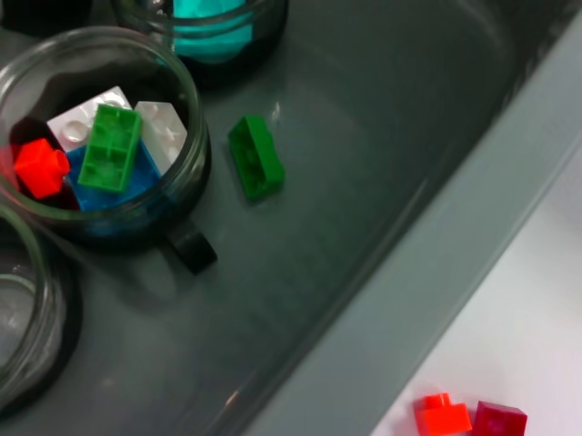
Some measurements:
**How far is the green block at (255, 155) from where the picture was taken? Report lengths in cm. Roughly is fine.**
23 centimetres

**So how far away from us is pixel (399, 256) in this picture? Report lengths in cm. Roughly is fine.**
7 centimetres

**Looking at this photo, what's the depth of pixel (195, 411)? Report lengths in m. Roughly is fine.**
0.21 metres

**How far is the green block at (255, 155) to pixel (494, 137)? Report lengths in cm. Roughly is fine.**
16 centimetres

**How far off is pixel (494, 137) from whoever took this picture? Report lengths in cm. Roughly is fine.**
7 centimetres

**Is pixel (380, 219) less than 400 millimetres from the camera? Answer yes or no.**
Yes

